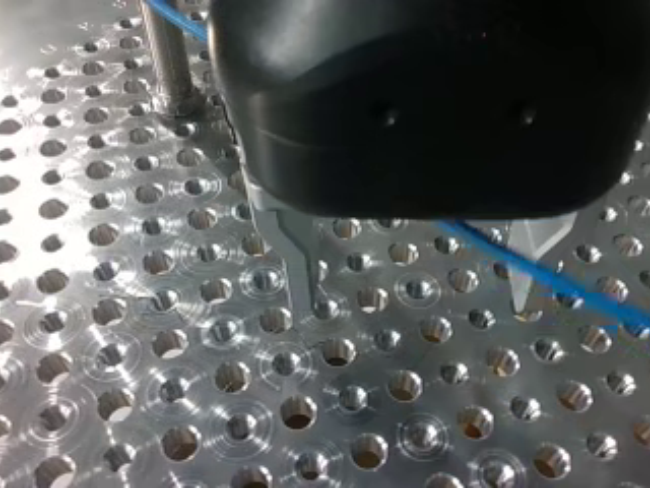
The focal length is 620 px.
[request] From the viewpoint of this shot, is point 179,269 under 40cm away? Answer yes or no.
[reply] yes
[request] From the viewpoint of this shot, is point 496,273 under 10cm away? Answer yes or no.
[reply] no
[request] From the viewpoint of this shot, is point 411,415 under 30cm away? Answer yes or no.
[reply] yes
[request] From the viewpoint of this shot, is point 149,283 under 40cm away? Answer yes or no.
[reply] yes
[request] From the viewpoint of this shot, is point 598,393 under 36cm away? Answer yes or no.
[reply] yes
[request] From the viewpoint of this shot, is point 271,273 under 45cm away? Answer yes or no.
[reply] yes
